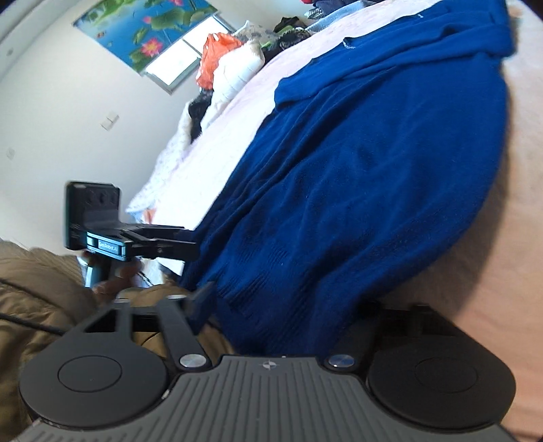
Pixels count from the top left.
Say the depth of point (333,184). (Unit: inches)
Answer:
7.9 in.
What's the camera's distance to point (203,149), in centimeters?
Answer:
72.2 cm.
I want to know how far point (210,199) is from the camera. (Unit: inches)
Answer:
17.3 in.
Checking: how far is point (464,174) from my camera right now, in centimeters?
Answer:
10.7 cm.
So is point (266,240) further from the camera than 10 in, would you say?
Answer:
No.
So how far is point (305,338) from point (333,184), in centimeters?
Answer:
12.5 cm.
